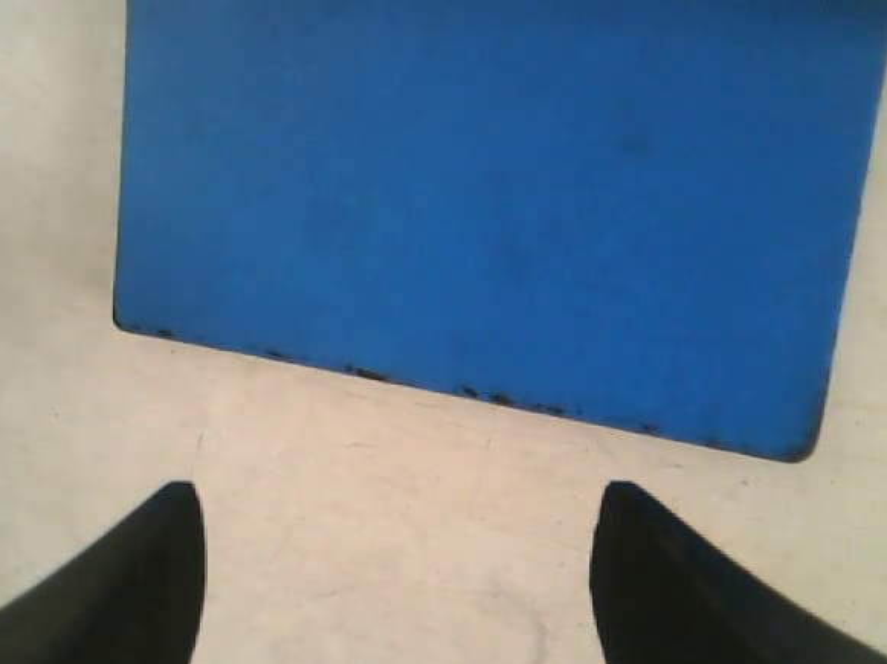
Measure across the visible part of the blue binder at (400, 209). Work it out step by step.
True size ≈ 19.3 cm
Edges: (121, 197), (853, 230)
Size in pixels = √((853 - 121)² + (230 - 197)²) = 733 px
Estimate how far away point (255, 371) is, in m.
0.227
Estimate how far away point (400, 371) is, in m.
0.197
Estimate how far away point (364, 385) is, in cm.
21.1
